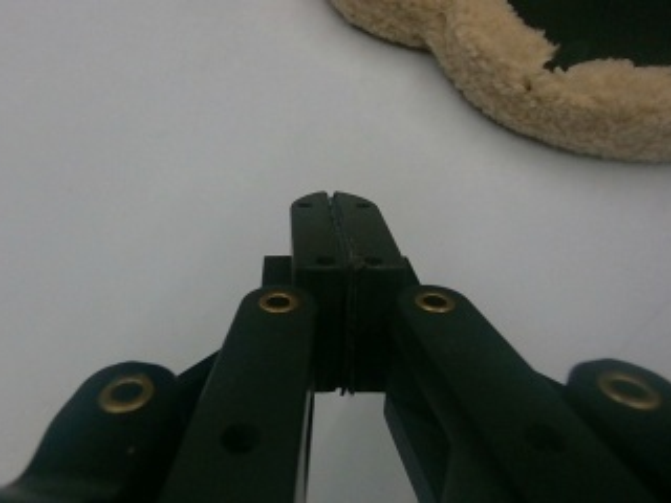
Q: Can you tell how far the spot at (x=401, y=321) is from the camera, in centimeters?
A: 7.4 cm
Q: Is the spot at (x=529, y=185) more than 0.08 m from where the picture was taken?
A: yes
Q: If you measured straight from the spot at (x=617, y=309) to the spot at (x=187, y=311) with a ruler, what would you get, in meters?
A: 0.131 m
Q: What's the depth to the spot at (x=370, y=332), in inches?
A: 3.3 in
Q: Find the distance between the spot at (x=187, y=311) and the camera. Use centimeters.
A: 14.4 cm
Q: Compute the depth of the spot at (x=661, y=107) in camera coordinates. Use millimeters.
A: 148 mm
